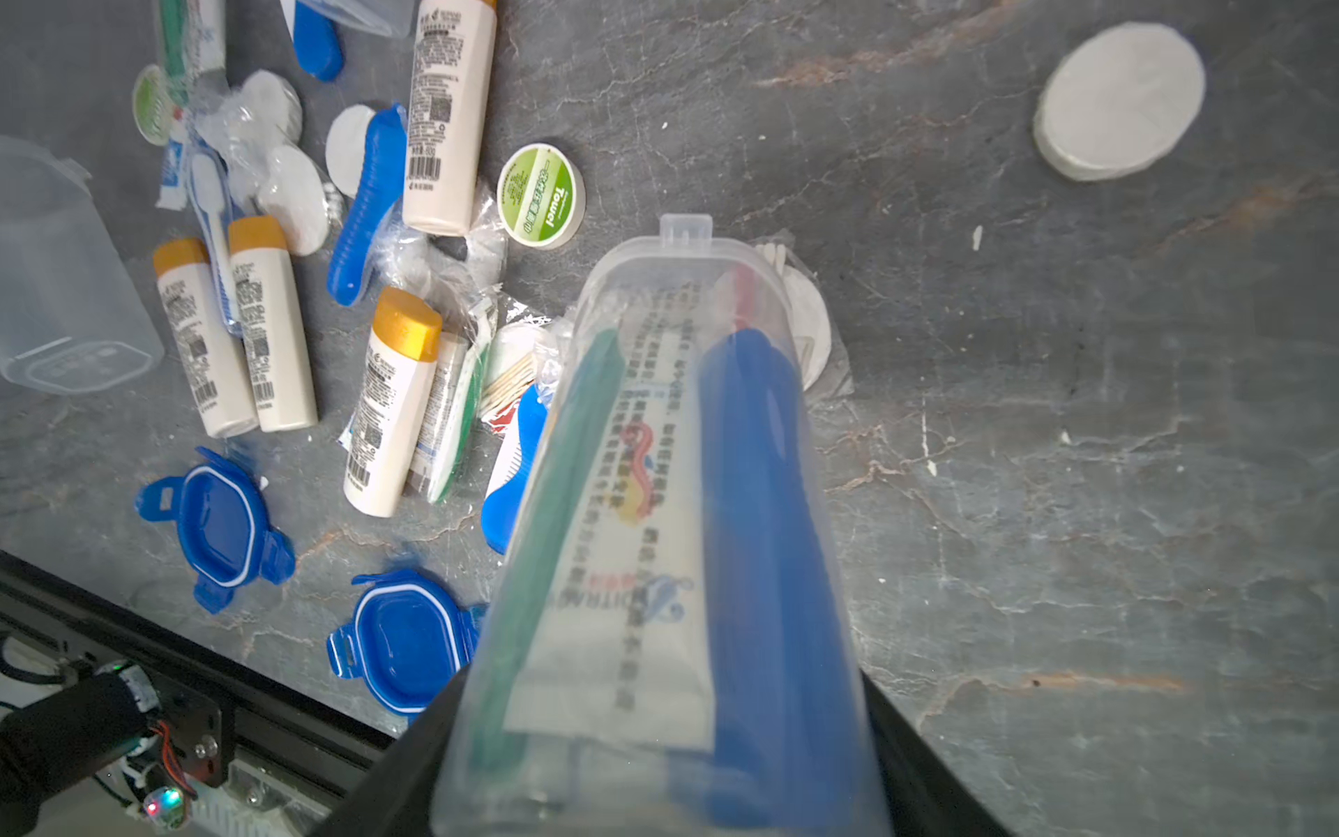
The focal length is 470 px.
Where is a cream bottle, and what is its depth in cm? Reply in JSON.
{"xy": [457, 94], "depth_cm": 22.6}
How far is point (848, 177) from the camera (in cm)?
20.1
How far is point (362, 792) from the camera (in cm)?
6.2
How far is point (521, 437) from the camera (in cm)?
24.6
